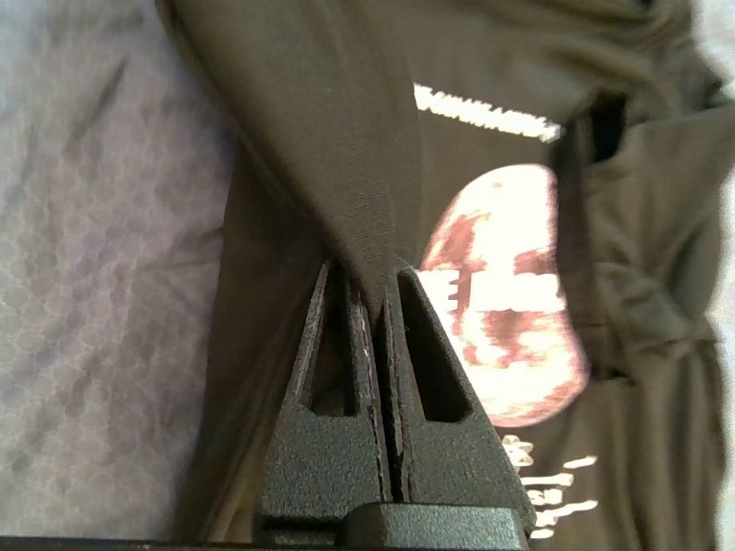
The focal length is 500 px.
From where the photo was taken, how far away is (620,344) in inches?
10.85

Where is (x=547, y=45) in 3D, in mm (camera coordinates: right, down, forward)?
(95, -124, 277)

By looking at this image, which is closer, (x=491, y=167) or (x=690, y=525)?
(x=491, y=167)

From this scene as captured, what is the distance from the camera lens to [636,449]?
0.323 metres

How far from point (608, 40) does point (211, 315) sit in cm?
28.3

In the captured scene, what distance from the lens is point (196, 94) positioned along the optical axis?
0.166 meters

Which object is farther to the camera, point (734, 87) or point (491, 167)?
point (734, 87)

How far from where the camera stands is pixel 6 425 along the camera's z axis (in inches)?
5.57

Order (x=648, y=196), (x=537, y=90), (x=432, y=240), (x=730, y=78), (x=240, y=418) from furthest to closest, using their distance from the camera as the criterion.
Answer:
(x=730, y=78)
(x=648, y=196)
(x=537, y=90)
(x=432, y=240)
(x=240, y=418)

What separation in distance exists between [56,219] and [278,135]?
7.7cm

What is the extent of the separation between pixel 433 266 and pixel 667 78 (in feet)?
0.770

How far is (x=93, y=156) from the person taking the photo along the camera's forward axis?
153 mm

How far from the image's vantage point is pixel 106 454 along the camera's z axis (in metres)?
0.157

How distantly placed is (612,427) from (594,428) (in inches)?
0.68

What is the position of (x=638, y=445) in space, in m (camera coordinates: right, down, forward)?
(0.168, 0.107, 0.323)

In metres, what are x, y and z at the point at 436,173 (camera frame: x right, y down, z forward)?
(0.031, -0.047, 0.234)

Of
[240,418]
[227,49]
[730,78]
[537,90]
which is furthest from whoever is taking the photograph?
[730,78]

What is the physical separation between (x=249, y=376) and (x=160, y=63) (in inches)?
4.29

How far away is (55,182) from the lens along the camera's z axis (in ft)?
0.482

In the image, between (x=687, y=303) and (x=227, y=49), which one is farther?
(x=687, y=303)

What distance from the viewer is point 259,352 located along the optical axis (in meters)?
0.168

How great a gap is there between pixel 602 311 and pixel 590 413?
0.068 m

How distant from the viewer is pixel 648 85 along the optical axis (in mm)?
328
